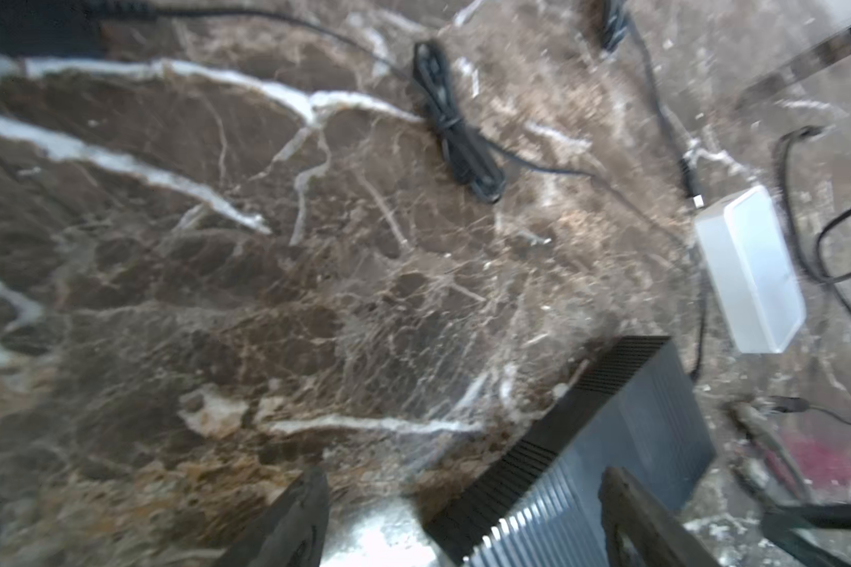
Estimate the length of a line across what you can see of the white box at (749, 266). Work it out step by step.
Real span ≈ 10.5 cm
Edges: (727, 196), (777, 352)
Span in pixels = √((777 - 727)² + (352 - 196)²) = 164 px
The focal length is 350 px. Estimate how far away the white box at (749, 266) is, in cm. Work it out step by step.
Depth = focal length × real span / span in pixels = 350 × 10.5 / 164 = 22.4 cm
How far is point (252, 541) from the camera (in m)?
0.068
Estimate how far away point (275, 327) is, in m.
0.115
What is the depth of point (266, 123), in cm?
12.1
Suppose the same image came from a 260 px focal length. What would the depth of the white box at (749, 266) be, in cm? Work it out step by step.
Depth = focal length × real span / span in pixels = 260 × 10.5 / 164 = 16.6 cm
